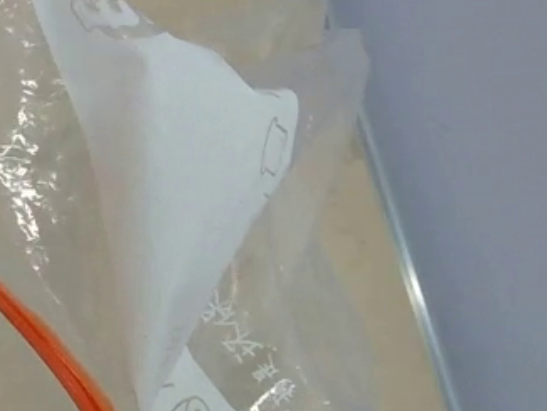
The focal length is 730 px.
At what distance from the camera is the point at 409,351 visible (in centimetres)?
45.0

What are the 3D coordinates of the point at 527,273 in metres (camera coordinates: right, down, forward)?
(0.156, 0.044, 0.490)

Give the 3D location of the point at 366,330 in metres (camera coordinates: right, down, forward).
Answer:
(0.051, 0.071, 0.426)

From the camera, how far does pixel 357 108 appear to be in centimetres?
51.8

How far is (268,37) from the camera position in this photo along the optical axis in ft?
1.485

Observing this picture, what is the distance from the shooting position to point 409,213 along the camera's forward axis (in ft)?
1.757

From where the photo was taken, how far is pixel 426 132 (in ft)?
1.715

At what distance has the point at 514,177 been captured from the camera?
49.0 cm

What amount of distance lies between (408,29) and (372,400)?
0.830 ft

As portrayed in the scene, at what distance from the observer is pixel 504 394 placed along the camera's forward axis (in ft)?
1.661

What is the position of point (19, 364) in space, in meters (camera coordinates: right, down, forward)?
(-0.097, 0.061, 0.266)

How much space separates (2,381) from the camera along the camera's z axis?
25.9 centimetres

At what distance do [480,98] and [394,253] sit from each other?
0.115 metres

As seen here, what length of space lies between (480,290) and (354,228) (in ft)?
0.387

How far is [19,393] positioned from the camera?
263 millimetres

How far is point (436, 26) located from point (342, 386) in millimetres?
251
